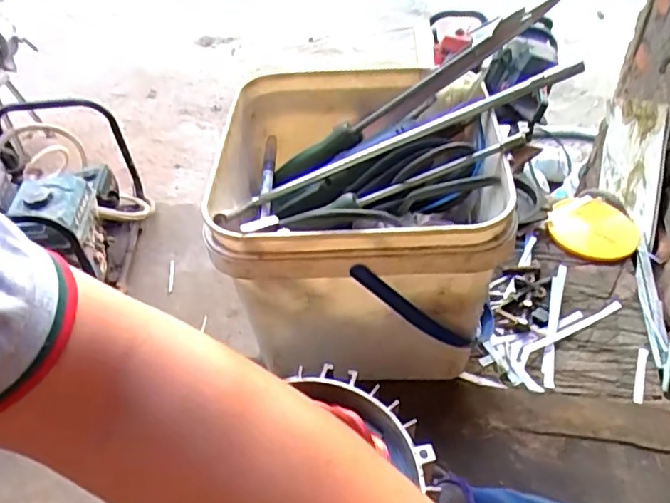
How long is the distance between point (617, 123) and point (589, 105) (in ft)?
3.47

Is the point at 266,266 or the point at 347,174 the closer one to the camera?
the point at 266,266

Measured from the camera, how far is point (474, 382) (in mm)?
504

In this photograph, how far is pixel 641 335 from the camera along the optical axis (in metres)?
0.53

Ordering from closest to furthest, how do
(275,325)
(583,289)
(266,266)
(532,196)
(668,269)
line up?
(266,266) → (275,325) → (583,289) → (532,196) → (668,269)

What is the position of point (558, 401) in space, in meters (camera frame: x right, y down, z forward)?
(0.190, 0.127, 0.482)

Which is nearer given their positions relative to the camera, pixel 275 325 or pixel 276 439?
pixel 276 439

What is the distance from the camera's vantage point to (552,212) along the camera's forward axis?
0.61m

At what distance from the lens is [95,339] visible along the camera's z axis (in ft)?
0.66

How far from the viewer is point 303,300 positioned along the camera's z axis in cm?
40.6

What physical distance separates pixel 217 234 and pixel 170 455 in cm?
16.7

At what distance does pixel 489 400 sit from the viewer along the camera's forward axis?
0.48 metres

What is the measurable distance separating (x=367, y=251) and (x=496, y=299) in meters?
0.26

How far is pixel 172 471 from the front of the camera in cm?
21.4

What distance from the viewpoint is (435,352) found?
458mm

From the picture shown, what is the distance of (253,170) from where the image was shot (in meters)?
0.49

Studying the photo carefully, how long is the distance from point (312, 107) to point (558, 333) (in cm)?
30.6

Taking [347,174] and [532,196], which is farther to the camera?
[532,196]

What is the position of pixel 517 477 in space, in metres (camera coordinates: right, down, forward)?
(0.142, 0.177, 0.443)

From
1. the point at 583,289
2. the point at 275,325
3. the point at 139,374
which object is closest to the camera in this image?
the point at 139,374

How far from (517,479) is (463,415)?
0.06 metres

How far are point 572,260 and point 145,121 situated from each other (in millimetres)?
2165

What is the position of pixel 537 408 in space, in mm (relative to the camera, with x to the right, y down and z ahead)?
(171, 132, 478)
